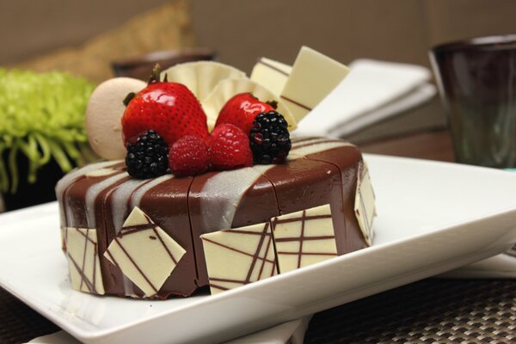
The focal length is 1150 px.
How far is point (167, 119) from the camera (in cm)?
58.2
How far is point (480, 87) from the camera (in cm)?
70.8
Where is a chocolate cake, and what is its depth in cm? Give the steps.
Pixel: (211, 181)
Endpoints: (61, 218), (355, 148)
Size in the image = sqrt((355 - 61)**2 + (218 - 148)**2) = 302 px
Actual size ~ 14.9 cm
Depth = focal length * actual size / size in the image = 1150 * 14.9 / 302 = 56.7 cm
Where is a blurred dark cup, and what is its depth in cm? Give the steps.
Pixel: (161, 58)
Endpoints: (113, 70), (213, 51)
Size in the image = sqrt((213 - 113)**2 + (70 - 51)**2) = 102 px
Actual size ~ 7.8 cm
Depth = focal length * actual size / size in the image = 1150 * 7.8 / 102 = 87.9 cm
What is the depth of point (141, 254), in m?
0.558
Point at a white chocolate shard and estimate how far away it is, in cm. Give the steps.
Pixel: (236, 89)
Endpoints: (201, 101), (284, 103)
Size in the image = sqrt((284 - 201)**2 + (103 - 101)**2) = 83 px
Actual size ~ 4.5 cm
Depth = focal length * actual size / size in the image = 1150 * 4.5 / 83 = 62.3 cm
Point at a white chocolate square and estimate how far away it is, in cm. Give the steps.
Pixel: (144, 252)
Endpoints: (126, 219), (162, 285)
Size in the image = sqrt((162 - 126)**2 + (285 - 219)**2) = 75 px
Actual size ~ 3.6 cm
Depth = focal length * actual size / size in the image = 1150 * 3.6 / 75 = 55.2 cm
